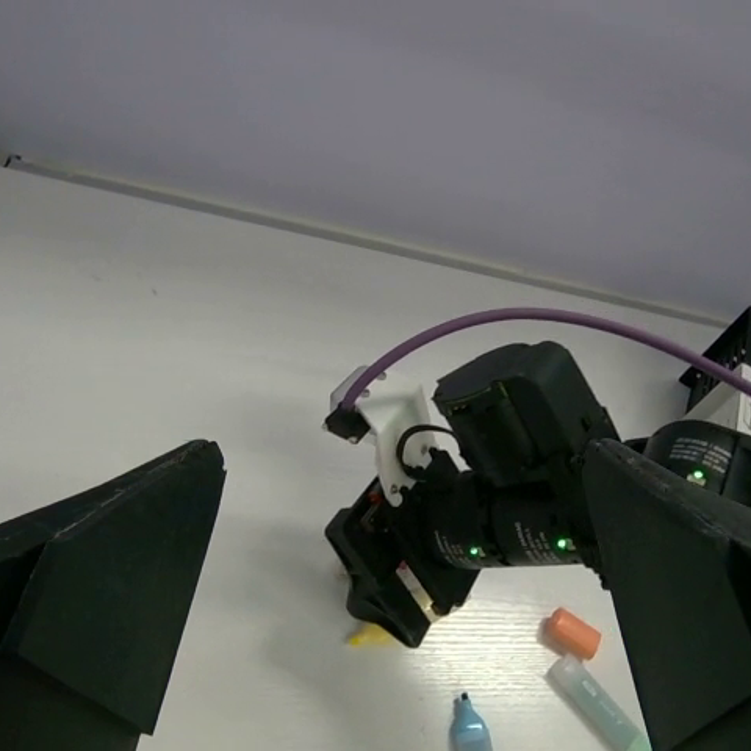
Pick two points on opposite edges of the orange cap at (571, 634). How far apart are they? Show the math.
True span: about 4.4 cm
Edge pixels: (548, 619), (597, 651)
Apparent span = sqrt((597 - 548)^2 + (651 - 619)^2) = 59 px
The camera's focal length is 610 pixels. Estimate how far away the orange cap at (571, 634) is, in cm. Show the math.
Depth = focal length * true span / apparent span = 610 * 4.4 / 59 = 45.5 cm
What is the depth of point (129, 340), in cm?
52.7
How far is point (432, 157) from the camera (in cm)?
69.0
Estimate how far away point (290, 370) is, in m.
0.565
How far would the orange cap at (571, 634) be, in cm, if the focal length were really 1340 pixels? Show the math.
Depth = focal length * true span / apparent span = 1340 * 4.4 / 59 = 99.9 cm
